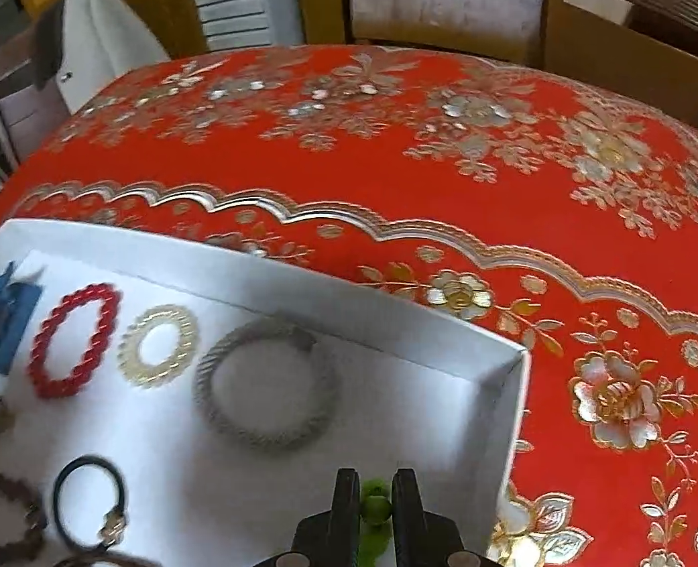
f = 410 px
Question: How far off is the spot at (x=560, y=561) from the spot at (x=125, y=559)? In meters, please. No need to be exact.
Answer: 0.17 meters

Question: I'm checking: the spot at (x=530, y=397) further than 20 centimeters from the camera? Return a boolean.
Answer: false

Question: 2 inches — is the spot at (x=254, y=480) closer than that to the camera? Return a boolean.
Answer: false

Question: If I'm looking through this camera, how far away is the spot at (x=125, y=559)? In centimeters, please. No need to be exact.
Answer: 12 centimeters

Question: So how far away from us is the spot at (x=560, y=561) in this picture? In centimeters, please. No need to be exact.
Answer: 11 centimeters

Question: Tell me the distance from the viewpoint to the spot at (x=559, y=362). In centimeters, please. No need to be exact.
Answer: 16 centimeters

